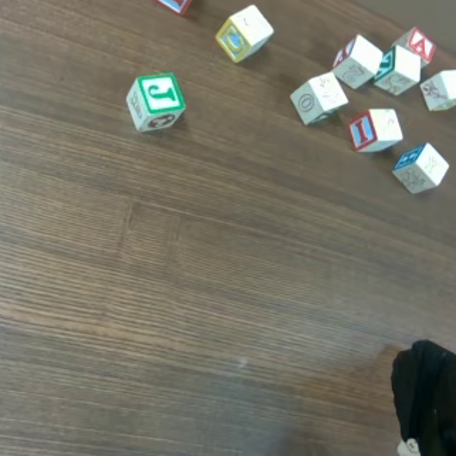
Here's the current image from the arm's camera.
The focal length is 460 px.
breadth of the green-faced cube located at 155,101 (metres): 0.040
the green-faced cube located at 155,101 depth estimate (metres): 0.323
